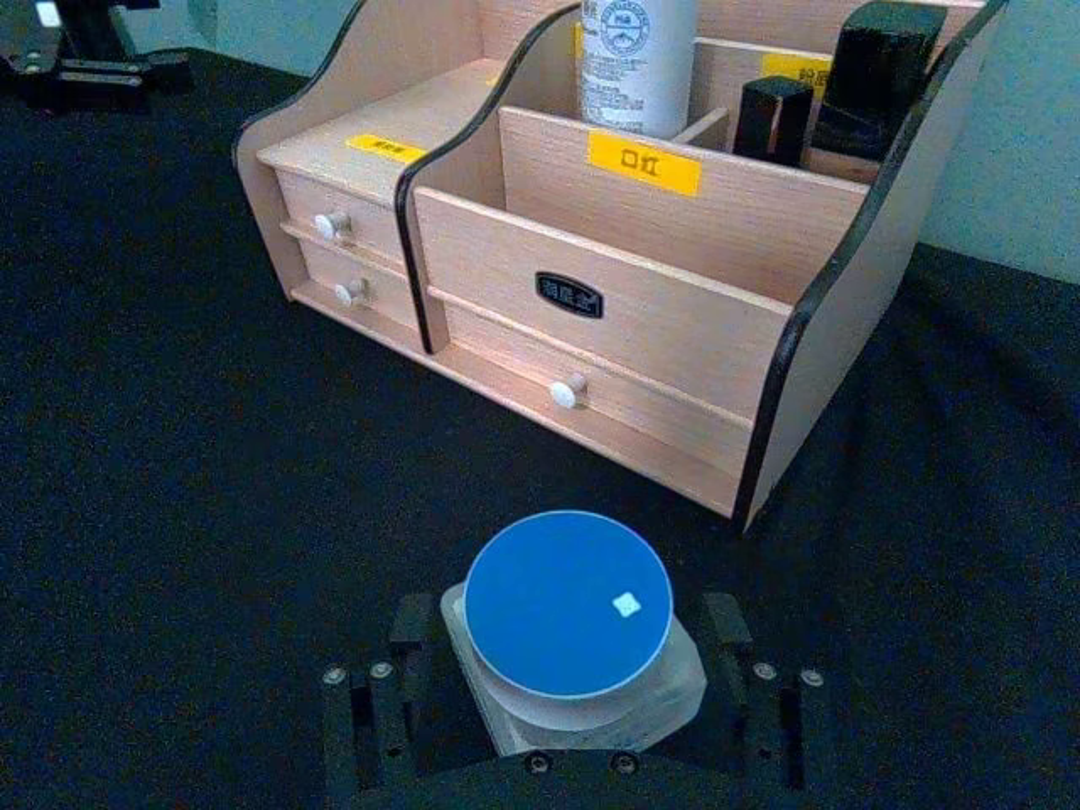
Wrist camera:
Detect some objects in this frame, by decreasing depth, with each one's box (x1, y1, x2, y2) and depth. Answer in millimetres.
white bottle: [580, 0, 697, 138]; 246 mm
wooden desk organizer: [235, 0, 1006, 528]; 218 mm

